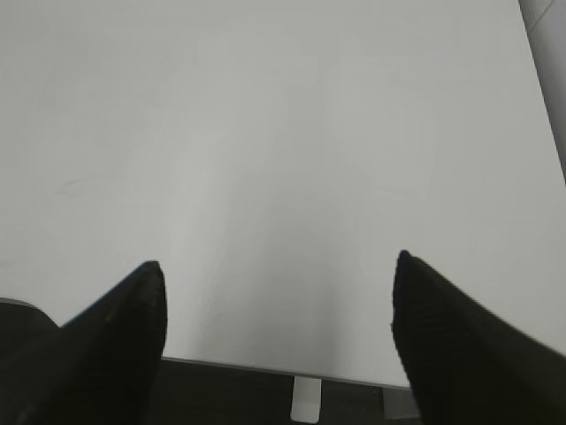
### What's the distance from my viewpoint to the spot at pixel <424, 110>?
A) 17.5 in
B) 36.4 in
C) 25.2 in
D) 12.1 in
A

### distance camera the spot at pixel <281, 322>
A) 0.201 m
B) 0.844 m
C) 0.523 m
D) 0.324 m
D

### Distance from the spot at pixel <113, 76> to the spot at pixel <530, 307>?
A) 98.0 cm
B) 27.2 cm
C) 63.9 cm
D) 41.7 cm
D

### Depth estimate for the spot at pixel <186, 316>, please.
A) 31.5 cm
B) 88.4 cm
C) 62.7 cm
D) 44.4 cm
A

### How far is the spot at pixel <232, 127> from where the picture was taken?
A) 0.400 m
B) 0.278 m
A

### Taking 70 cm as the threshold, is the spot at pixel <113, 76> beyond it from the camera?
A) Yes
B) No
B

